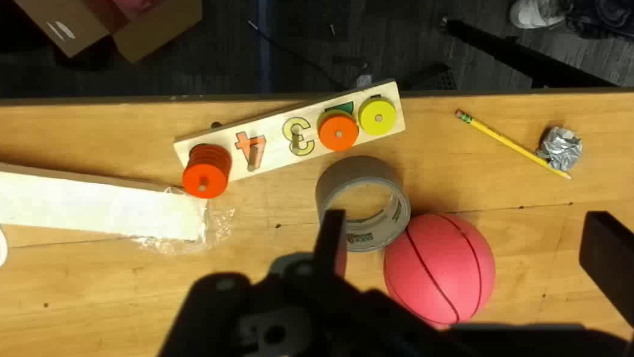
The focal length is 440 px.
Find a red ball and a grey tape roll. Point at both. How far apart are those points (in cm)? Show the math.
Red ball: at (440, 263), depth ≈ 43.7 cm
Grey tape roll: at (373, 231), depth ≈ 48.8 cm
Gap across the image ≈ 7.2 cm
Depth gap = 48.8 - 43.7 = 5.1 cm
Straight-line distance = √(gap across the image² + depth gap²) = √(7.2² + 5.1²) = 8.8 cm
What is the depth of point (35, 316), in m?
0.479
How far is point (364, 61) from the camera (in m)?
1.254
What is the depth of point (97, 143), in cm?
40.7
